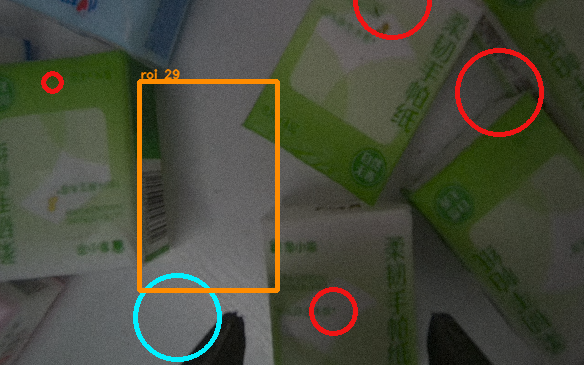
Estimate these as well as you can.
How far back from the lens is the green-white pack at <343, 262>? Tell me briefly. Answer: Around 9.4cm.
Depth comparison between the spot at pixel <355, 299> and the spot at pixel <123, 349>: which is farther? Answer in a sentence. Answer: The spot at pixel <123, 349> is farther.
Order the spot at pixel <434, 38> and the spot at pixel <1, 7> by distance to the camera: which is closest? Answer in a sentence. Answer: It looks like the spot at pixel <434, 38> is nearer.
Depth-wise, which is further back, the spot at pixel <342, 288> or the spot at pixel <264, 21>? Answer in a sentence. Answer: The spot at pixel <264, 21> is further.
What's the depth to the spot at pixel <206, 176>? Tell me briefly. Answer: Close to 13.8cm.
